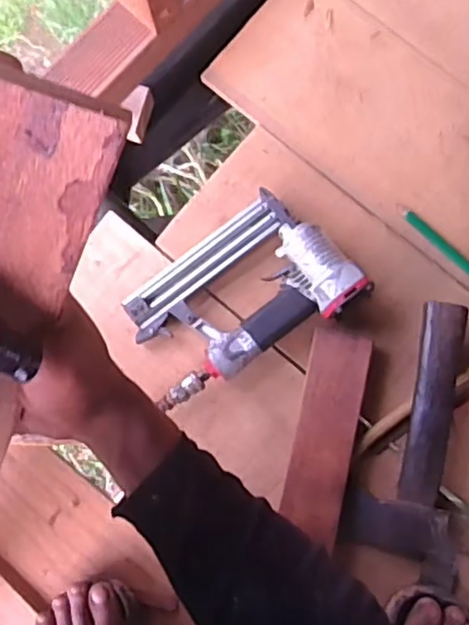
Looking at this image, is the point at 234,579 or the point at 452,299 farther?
the point at 452,299

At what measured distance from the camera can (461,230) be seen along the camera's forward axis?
0.72 m

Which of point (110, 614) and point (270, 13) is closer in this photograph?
point (110, 614)

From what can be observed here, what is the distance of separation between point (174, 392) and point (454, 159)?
0.43 meters

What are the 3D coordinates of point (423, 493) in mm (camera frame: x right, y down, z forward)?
(199, 190, 631)

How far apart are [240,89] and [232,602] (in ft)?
1.94

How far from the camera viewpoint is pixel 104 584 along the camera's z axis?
2.089 feet

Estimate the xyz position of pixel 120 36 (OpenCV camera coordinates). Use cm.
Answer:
(-12.9, -31.2, 72.4)

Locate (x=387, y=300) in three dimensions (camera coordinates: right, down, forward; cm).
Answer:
(17.6, -1.4, 70.4)

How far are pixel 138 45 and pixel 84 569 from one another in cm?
58.7

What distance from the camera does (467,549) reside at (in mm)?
643

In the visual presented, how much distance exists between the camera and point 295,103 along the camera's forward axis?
0.75 meters

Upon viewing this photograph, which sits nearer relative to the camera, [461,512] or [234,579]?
[234,579]

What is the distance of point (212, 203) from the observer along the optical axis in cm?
74.2

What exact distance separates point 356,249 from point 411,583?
0.37 metres

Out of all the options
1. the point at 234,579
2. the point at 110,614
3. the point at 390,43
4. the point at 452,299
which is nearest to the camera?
the point at 234,579

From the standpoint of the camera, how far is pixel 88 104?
9.23 inches

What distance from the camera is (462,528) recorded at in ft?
2.11

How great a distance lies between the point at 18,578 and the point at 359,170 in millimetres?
601

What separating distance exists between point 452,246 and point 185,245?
12.13 inches

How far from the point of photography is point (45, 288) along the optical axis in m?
0.29

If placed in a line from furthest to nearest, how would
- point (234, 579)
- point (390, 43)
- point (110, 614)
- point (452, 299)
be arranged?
point (390, 43), point (452, 299), point (110, 614), point (234, 579)

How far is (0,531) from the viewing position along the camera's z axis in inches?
26.59
